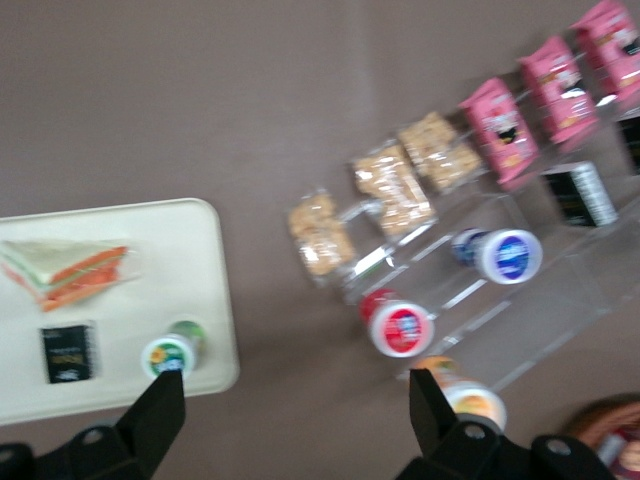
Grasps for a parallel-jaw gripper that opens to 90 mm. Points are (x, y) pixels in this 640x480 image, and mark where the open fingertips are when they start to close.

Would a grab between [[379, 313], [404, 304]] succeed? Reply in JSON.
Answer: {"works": false, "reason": "too_narrow"}

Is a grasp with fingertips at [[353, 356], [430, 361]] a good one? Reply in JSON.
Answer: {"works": false, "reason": "slips"}

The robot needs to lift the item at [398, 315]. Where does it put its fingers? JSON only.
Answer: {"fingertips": [[368, 349], [420, 295]]}

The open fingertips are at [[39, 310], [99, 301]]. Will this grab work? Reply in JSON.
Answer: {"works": false, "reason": "misses"}

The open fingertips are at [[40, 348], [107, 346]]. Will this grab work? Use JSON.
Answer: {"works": true}

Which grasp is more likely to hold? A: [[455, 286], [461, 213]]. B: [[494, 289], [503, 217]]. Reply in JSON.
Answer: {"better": "B", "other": "slips"}

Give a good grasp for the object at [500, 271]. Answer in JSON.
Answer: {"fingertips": [[489, 288], [502, 220]]}

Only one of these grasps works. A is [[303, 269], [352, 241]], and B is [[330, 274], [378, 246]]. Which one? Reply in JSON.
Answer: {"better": "A", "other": "finger_hits_object"}

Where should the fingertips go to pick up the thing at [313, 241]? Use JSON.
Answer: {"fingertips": [[290, 248], [348, 223]]}

